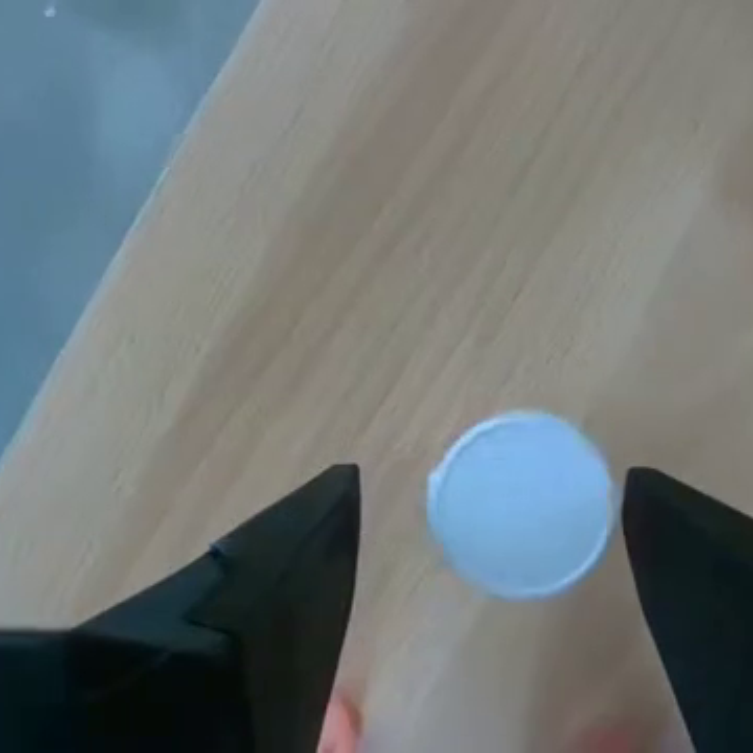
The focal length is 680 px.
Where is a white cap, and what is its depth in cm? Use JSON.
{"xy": [519, 480], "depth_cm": 9.7}
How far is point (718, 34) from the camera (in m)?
0.16
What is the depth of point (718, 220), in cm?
15.8
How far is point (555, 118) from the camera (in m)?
0.16
